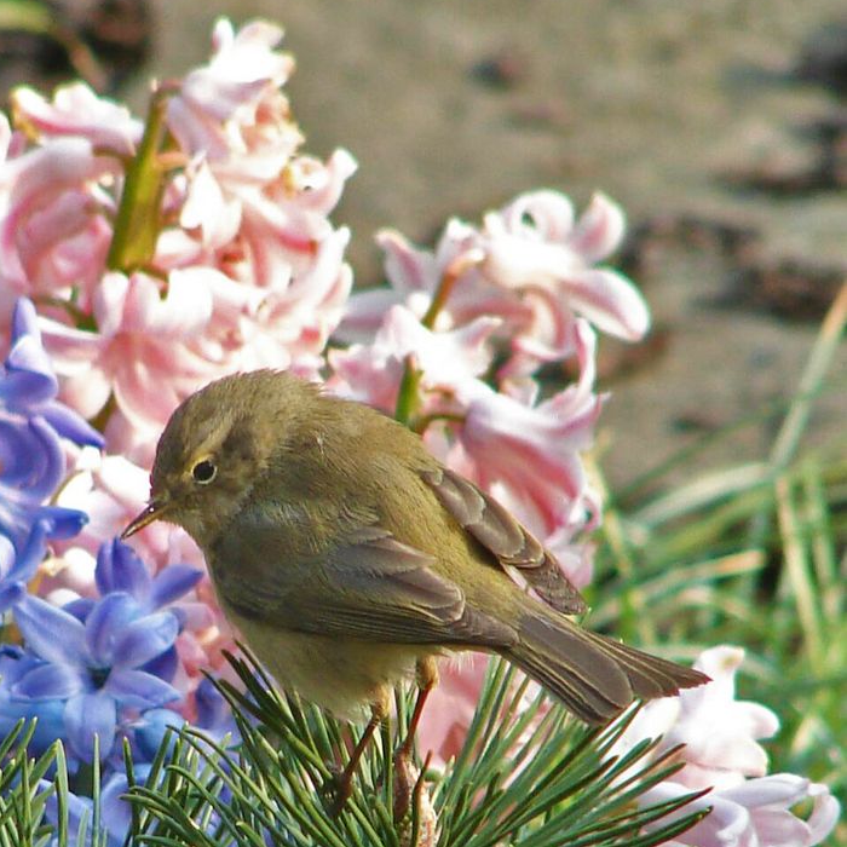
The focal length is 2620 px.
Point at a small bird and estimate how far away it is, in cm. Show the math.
Pixel: (369, 554)
Endpoints: (161, 438), (693, 685)
Apparent size = √((693 - 161)² + (685 - 438)²) = 587 px
True size ≈ 10.2 cm
Depth = focal length × true size / apparent size = 2620 × 10.2 / 587 = 45.5 cm
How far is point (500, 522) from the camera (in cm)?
44.7
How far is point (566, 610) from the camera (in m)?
0.451
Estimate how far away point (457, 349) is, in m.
0.450
